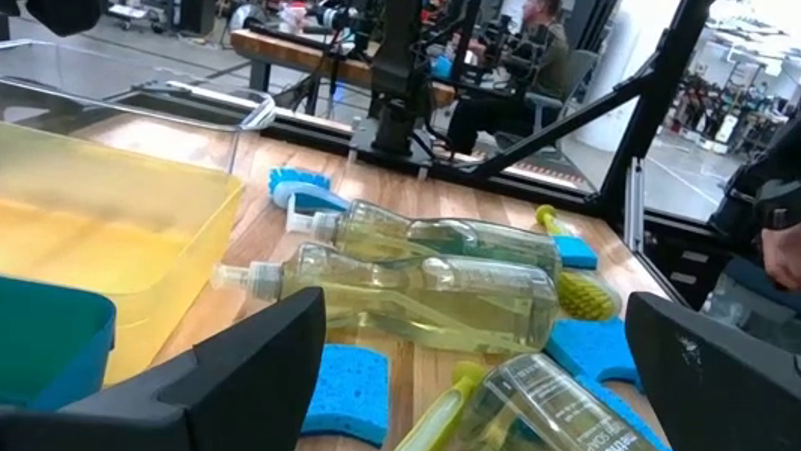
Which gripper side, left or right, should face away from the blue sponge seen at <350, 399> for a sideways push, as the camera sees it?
right
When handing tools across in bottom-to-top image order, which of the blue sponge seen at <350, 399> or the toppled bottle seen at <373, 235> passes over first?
the blue sponge
